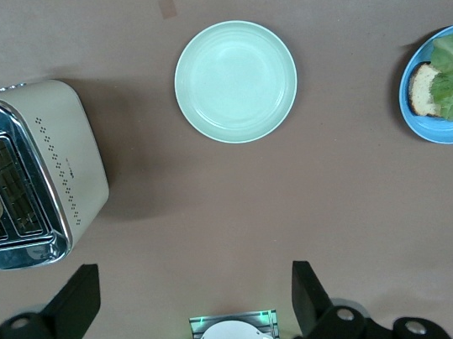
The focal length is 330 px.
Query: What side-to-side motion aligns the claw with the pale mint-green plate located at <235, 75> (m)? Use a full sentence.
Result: To be in line with the pale mint-green plate located at <235, 75>, the fingertips should slide 0.038 m to the right.
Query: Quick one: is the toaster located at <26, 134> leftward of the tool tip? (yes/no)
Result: Yes
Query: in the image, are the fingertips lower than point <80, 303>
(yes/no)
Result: No.
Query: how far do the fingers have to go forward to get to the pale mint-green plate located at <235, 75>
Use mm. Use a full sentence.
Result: Projected onto the approach axis, the distance from the fingertips to the pale mint-green plate located at <235, 75> comes to 392 mm.
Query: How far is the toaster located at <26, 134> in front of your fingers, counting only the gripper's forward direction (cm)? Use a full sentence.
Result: Projected onto the approach axis, the distance from the fingertips to the toaster located at <26, 134> comes to 24.5 cm.
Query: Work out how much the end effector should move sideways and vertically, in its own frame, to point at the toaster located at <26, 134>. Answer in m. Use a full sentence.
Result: The in-plane displacement from the gripper axis to the toaster located at <26, 134> amounts to 0.230 m to the left and 0.055 m up.
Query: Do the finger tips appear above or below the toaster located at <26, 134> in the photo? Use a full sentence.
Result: The finger tips appear below the toaster located at <26, 134> in the photo.
